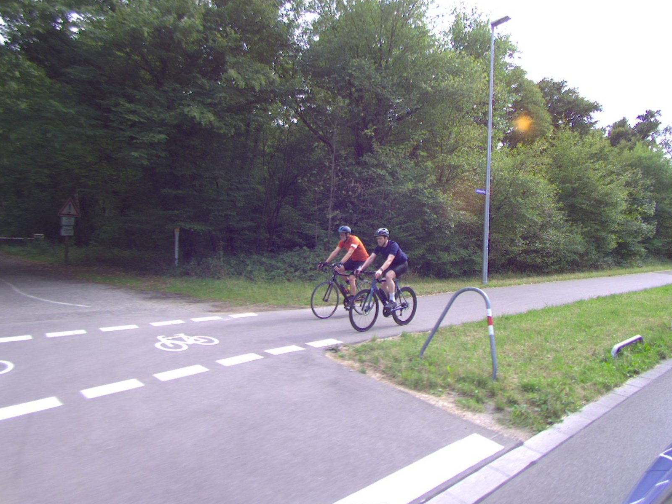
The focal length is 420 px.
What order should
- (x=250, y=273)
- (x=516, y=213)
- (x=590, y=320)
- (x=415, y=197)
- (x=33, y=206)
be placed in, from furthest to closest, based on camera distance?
(x=33, y=206), (x=516, y=213), (x=415, y=197), (x=250, y=273), (x=590, y=320)

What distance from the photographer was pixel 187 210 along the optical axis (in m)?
14.7

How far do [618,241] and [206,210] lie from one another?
74.6 feet

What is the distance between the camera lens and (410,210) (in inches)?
605

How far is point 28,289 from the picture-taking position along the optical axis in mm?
10177

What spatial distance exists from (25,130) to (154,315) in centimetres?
808

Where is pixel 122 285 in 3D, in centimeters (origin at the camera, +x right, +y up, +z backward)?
(-584, -89, -1149)

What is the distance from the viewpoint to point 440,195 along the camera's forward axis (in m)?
13.8

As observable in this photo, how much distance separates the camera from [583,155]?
2305cm

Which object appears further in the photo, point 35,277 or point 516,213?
point 516,213

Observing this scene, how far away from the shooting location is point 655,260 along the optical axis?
3174 cm

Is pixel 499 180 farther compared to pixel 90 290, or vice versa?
pixel 499 180

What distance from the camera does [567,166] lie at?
77.3ft

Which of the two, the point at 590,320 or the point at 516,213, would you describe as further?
the point at 516,213

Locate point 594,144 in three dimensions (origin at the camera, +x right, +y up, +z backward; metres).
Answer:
(14.19, 5.70, -22.87)

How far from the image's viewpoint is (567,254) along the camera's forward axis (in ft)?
69.7

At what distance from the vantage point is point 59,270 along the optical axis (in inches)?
595

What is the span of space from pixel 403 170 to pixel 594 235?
1495cm

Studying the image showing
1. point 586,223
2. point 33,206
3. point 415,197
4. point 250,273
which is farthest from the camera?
point 33,206

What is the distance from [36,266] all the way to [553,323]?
17914mm

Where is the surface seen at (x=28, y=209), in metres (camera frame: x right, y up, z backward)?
(-23.47, 3.15, -32.03)

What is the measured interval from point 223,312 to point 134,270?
9.45 metres

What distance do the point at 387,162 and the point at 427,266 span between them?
468 centimetres
